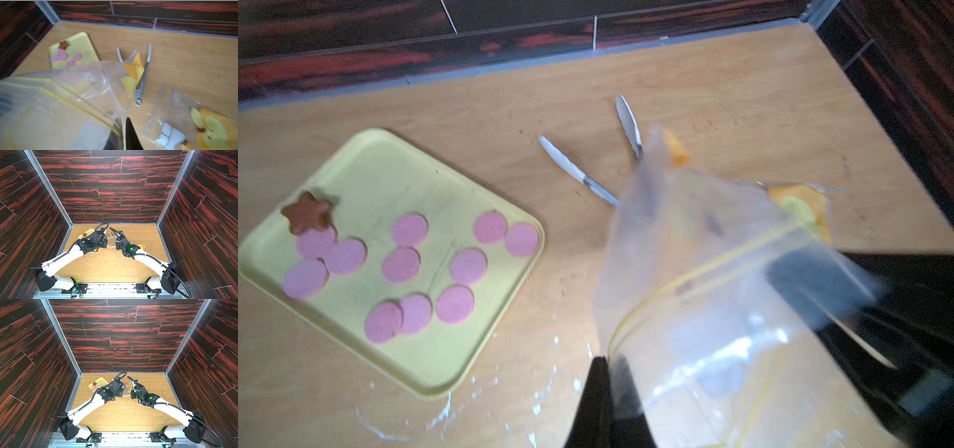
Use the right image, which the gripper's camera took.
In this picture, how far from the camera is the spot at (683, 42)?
48.7 centimetres.

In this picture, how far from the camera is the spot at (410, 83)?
39.5 centimetres.

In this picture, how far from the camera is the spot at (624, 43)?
48.6 centimetres.

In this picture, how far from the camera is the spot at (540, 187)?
36.0 centimetres.

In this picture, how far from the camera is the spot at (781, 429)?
29.7 centimetres.

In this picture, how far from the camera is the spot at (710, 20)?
50.4 centimetres.

